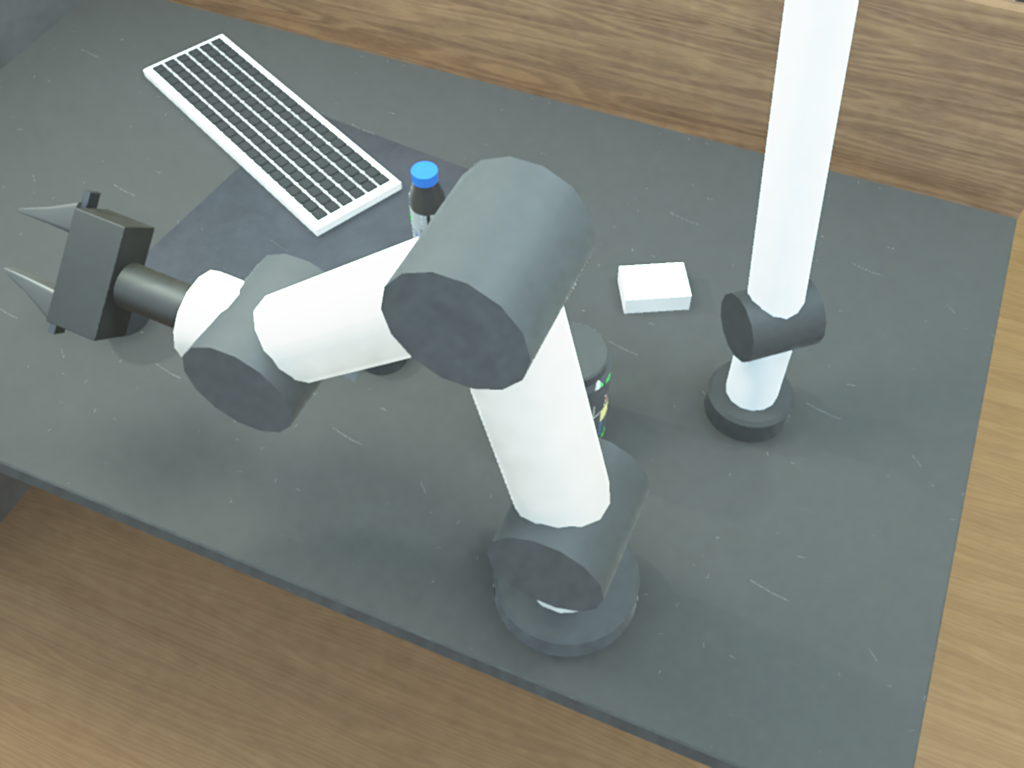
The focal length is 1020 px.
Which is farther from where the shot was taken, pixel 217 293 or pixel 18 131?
pixel 18 131

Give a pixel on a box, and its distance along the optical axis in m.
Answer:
(654, 288), 1.164 m

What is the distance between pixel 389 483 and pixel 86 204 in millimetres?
387

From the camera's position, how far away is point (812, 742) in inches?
34.39

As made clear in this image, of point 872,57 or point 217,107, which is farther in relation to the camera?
point 217,107

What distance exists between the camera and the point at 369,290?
69.1 cm

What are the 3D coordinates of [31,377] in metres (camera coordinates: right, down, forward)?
(-0.531, -0.007, 1.127)

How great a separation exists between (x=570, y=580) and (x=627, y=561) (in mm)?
140

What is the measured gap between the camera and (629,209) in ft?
4.200

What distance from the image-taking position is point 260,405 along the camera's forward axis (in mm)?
832

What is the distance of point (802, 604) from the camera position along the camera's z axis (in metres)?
0.951

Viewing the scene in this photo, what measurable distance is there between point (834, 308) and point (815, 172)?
1.227 feet

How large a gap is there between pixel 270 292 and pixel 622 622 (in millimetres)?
419

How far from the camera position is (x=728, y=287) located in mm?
1197

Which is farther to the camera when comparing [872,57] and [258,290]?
[872,57]

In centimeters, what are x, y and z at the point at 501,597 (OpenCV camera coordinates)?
(-0.9, 19.3, 92.2)

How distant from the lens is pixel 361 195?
127.7cm

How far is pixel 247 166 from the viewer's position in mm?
1320
